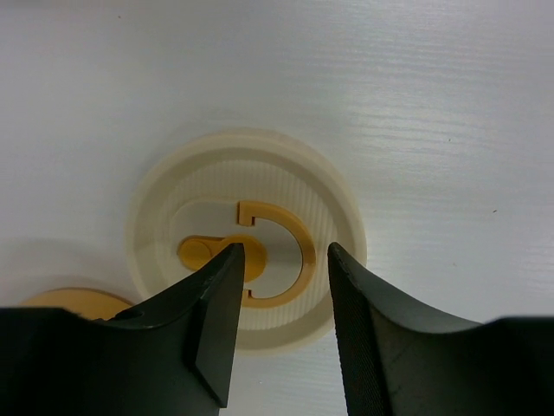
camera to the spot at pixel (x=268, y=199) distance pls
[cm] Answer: 15.3 cm
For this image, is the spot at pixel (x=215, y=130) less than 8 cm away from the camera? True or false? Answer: false
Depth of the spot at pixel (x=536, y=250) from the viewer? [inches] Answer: 6.6 in
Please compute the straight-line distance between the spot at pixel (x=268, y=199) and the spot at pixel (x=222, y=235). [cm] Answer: 2.8 cm
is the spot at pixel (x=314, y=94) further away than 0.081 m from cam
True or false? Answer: true
